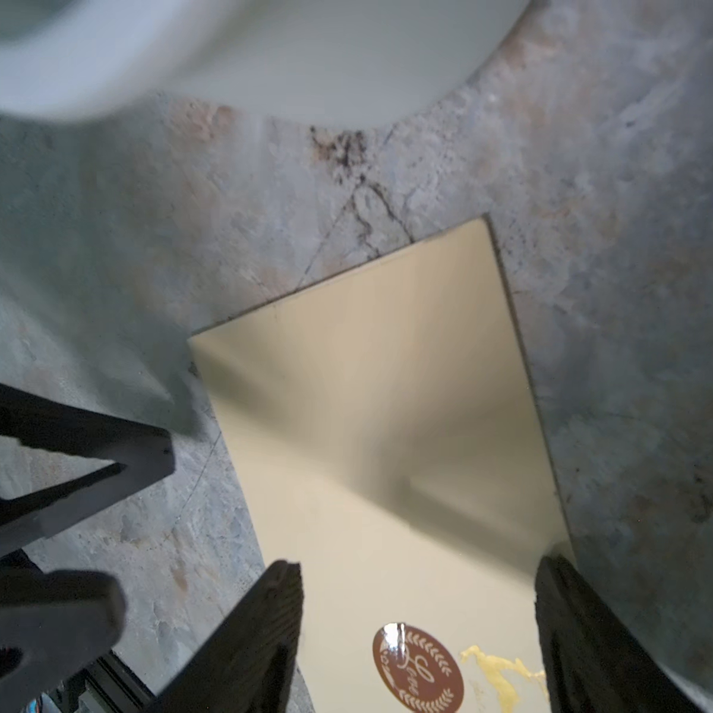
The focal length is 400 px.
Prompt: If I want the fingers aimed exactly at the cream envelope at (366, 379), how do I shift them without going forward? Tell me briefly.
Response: 1.2 cm left and 3.5 cm up in the gripper's frame.

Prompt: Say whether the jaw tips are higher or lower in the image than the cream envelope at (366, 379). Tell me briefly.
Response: The jaw tips are lower in the image.

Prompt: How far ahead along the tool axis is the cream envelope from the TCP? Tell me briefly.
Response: Approx. 2.8 cm.

